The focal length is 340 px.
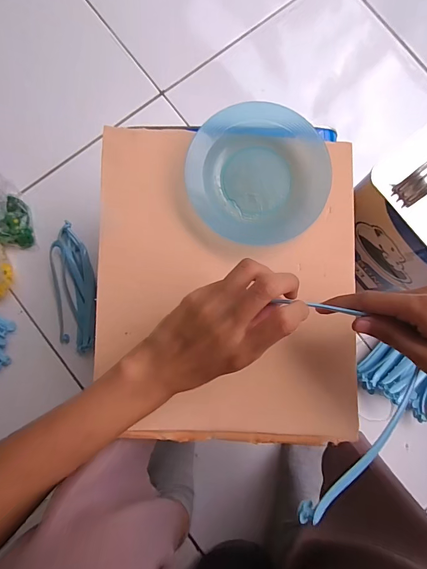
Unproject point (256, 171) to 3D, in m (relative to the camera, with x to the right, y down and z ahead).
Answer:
(0.041, -0.110, 0.321)

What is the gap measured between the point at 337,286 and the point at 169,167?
0.195m

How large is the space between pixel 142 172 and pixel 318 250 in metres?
0.182

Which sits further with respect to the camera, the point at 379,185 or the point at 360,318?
the point at 379,185

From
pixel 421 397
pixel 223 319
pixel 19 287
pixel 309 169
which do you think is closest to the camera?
pixel 223 319

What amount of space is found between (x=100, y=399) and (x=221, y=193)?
201 mm

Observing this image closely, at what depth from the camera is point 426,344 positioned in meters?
0.216

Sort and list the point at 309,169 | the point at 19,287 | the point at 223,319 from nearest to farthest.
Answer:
1. the point at 223,319
2. the point at 309,169
3. the point at 19,287

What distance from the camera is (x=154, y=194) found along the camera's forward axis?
32.6 centimetres

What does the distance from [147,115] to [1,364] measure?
46.6 cm

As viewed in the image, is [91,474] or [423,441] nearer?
[91,474]

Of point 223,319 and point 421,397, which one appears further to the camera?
point 421,397

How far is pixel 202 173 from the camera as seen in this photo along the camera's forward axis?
0.316 metres

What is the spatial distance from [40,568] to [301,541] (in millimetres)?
307

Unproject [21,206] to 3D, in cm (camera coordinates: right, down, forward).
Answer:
(-30.3, -12.7, 56.6)

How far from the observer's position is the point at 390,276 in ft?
1.420

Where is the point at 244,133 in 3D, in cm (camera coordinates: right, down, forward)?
(2.9, -14.3, 31.3)

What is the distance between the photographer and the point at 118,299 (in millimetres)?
327

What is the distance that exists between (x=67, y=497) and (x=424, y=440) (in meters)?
0.525

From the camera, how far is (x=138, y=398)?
263 mm

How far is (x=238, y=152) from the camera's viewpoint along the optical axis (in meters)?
0.318

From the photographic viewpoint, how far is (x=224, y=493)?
24.12 inches

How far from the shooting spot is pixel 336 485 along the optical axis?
0.217 metres
